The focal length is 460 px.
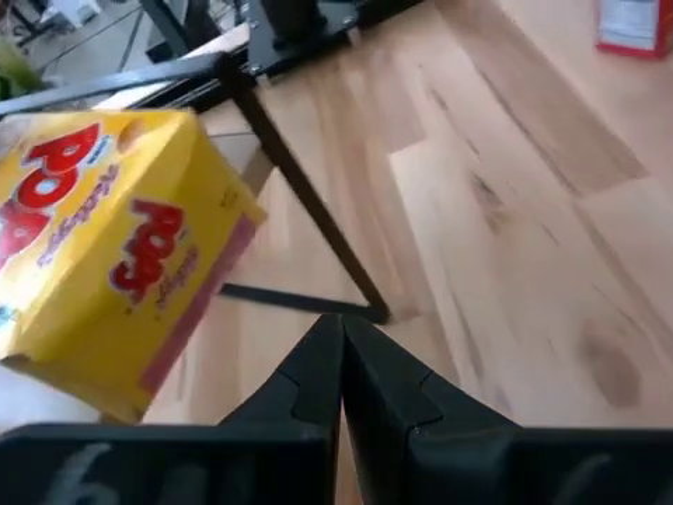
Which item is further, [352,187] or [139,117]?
[352,187]

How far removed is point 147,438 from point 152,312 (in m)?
0.077

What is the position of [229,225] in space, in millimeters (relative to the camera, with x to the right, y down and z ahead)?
(-29, -7, 122)

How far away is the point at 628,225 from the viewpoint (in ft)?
0.829

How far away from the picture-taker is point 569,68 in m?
0.337

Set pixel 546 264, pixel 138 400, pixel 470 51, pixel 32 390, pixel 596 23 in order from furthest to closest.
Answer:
pixel 470 51 > pixel 596 23 > pixel 546 264 > pixel 32 390 > pixel 138 400

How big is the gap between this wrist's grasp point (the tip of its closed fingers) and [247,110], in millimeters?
91

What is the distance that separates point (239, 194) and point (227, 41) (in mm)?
557

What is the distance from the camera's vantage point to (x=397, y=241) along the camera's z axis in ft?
1.003

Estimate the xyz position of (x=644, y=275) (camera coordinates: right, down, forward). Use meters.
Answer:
(0.151, 0.012, 0.235)

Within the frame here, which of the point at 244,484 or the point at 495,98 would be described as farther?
the point at 495,98

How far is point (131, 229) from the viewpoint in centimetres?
10.0

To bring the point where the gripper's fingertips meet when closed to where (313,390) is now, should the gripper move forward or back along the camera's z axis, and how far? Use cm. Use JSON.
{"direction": "back", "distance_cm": 4.3}

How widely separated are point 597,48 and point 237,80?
300 mm

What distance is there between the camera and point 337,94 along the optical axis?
0.436m

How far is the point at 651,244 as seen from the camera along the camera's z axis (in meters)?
0.242

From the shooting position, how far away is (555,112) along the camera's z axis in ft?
1.042

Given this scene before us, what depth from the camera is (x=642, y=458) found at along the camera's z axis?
3.7 centimetres

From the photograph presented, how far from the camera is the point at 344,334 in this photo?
92mm

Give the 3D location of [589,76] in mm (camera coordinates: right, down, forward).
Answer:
(173, -121, 325)

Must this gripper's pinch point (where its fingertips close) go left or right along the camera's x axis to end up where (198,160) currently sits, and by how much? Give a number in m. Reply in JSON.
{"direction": "left", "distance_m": 0.037}

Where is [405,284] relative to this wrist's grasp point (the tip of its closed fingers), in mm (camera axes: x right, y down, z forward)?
(40, 0, 174)

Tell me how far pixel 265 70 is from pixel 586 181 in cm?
33.5

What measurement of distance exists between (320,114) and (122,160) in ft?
1.115

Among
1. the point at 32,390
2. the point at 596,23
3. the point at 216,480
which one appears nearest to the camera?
the point at 216,480

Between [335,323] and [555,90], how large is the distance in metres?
0.306

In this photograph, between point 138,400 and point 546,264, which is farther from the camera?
point 546,264
